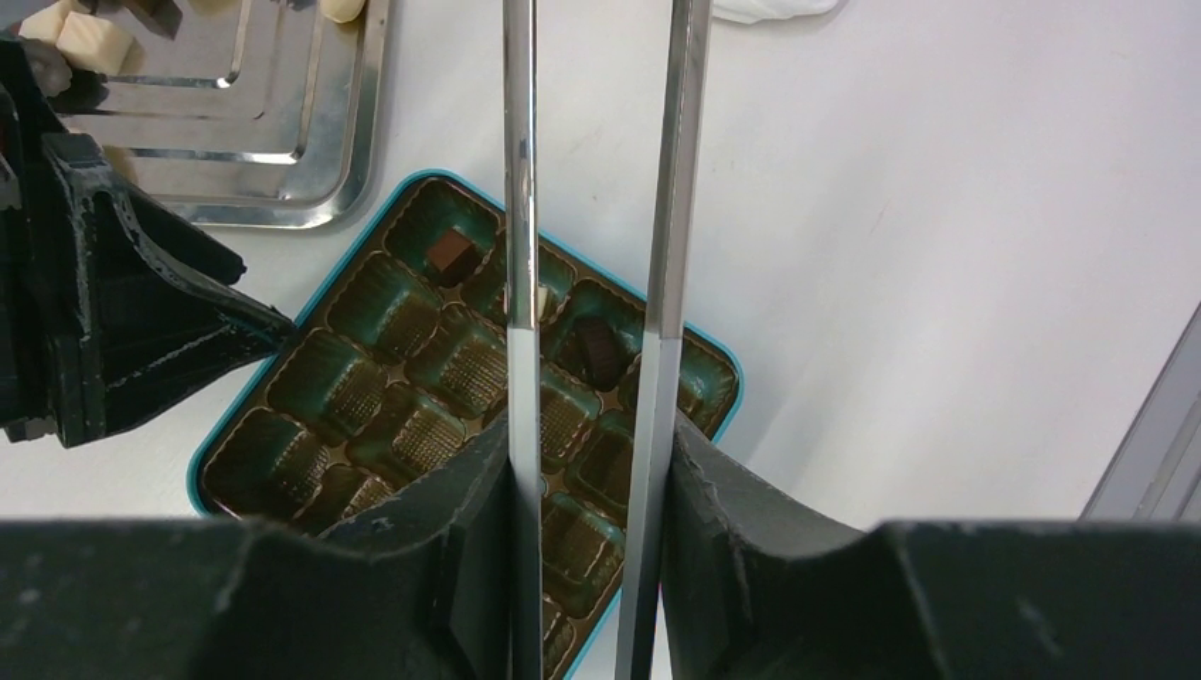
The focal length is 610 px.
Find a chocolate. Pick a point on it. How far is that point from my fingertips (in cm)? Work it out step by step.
Where the fingertips would meet: at (590, 411), depth: about 15.0 cm
Chocolate: at (452, 255), depth: about 29.1 cm
Ahead = object depth - fingertip depth = 29.1 - 15.0 = 14.1 cm
Right of the fingertips: about -6.7 cm
Down from the fingertips: about -5.8 cm
Total distance = sqrt(ahead^2 + right^2 + down^2) = sqrt(14.1^2 + (-6.7)^2 + (-5.8)^2) = 16.7 cm
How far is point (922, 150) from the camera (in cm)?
35.1
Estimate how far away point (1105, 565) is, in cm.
3.3
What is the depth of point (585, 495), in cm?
30.4
